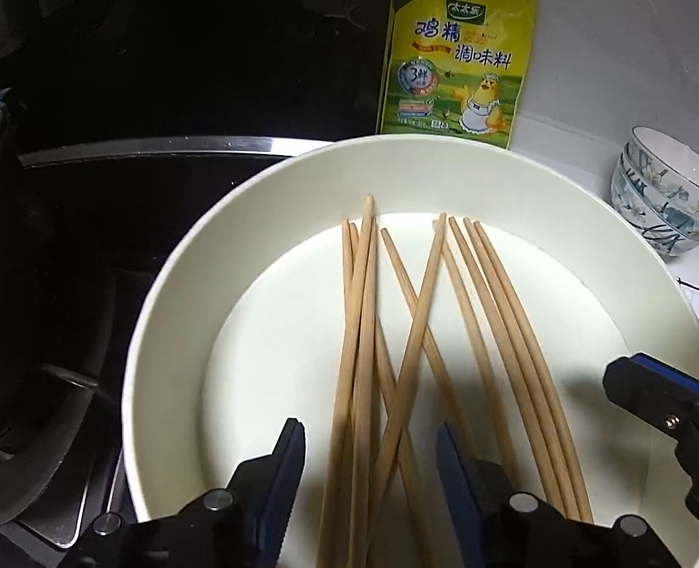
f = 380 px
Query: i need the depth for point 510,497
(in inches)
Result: Point 510,497 sits about 2.8in away.
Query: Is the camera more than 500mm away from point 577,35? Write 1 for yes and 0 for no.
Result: 0
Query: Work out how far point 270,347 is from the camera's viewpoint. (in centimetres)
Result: It's about 19.7cm away.
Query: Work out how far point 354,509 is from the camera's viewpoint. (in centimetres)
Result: Maybe 14.7cm.
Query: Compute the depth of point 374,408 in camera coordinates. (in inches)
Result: Approximately 7.0in.
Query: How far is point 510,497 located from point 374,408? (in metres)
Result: Close to 0.111m.
